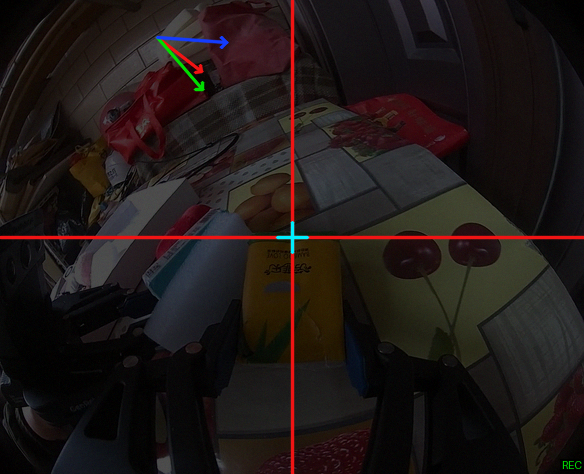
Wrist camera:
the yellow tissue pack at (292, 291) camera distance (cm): 10.2
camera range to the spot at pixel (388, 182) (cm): 17.6
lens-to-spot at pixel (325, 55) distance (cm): 50.6
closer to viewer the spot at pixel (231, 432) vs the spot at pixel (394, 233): spot at pixel (231, 432)
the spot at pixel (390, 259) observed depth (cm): 13.3
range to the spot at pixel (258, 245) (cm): 11.9
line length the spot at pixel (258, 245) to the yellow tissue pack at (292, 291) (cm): 3.2
